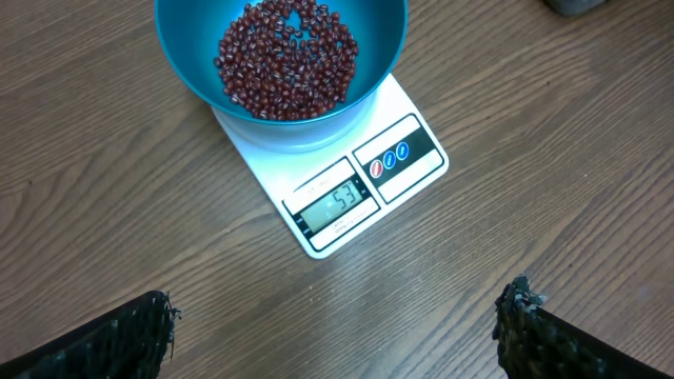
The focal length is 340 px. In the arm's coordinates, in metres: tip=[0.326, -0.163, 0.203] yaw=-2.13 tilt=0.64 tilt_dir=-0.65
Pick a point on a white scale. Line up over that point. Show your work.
White scale: at (340, 170)
Where the gripper would land: (320, 271)
Gap right in the picture ~ 0.016 m
Gap up in the picture ~ 0.086 m
Picture right, in the arm's axes = (cos(yaw), sin(yaw)) = (cos(-2.13), sin(-2.13)) = (-0.531, -0.848)
Picture up, in the arm's axes = (-sin(yaw), cos(yaw)) = (0.848, -0.531)
Move = gap right * picture right + gap up * picture up = 0.016 * (-0.531, -0.848) + 0.086 * (0.848, -0.531) = (0.064, -0.059) m
Target = tip + move = (0.326, -0.163) + (0.064, -0.059) = (0.390, -0.222) m
Distance to move = sqrt(0.064**2 + (-0.059)**2) = 0.087 m
Lined up already (within 0.02 m)? 0.087 >= 0.02, so no
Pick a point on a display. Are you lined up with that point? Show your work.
Display: at (340, 200)
Where the gripper would land: (320, 271)
Gap right in the picture ~ 0.015 m
Gap up in the picture ~ 0.060 m
Picture right, in the arm's axes = (cos(yaw), sin(yaw)) = (cos(-2.13), sin(-2.13)) = (-0.531, -0.848)
Picture up, in the arm's axes = (-sin(yaw), cos(yaw)) = (0.848, -0.531)
Move = gap right * picture right + gap up * picture up = 0.015 * (-0.531, -0.848) + 0.060 * (0.848, -0.531) = (0.043, -0.045) m
Target = tip + move = (0.326, -0.163) + (0.043, -0.045) = (0.369, -0.208) m
Distance to move = sqrt(0.043**2 + (-0.045)**2) = 0.062 m
Lined up (within 0.02 m)? 0.062 >= 0.02, so no
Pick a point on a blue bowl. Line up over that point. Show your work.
Blue bowl: at (193, 20)
Where the gripper would land: (320, 271)
Gap right in the picture ~ -0.099 m
Gap up in the picture ~ 0.185 m
Picture right, in the arm's axes = (cos(yaw), sin(yaw)) = (cos(-2.13), sin(-2.13)) = (-0.531, -0.848)
Picture up, in the arm's axes = (-sin(yaw), cos(yaw)) = (0.848, -0.531)
Move = gap right * picture right + gap up * picture up = -0.099 * (-0.531, -0.848) + 0.185 * (0.848, -0.531) = (0.209, -0.014) m
Target = tip + move = (0.326, -0.163) + (0.209, -0.014) = (0.535, -0.177) m
Distance to move = sqrt(0.209**2 + (-0.014)**2) = 0.209 m
Lined up already (within 0.02 m)? 0.209 >= 0.02, so no
